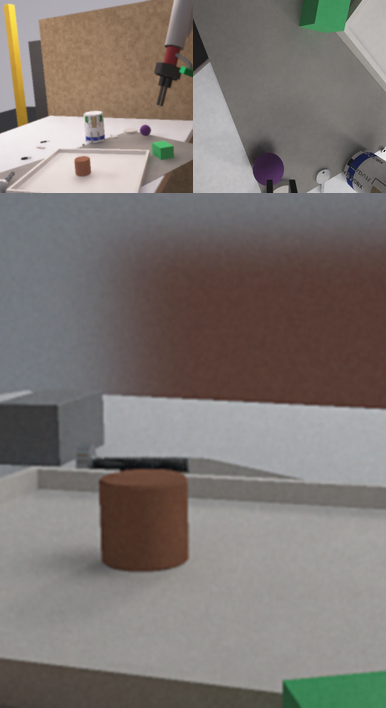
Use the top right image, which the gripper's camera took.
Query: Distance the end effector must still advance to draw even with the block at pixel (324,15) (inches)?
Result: 4.3 inches
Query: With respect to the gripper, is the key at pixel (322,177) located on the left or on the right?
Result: Right
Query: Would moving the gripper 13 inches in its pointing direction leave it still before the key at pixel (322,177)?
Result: No
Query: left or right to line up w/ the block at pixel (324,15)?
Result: Right
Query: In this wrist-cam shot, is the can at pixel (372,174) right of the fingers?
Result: Yes
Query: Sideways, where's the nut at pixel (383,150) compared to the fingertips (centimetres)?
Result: 21.4 centimetres to the right
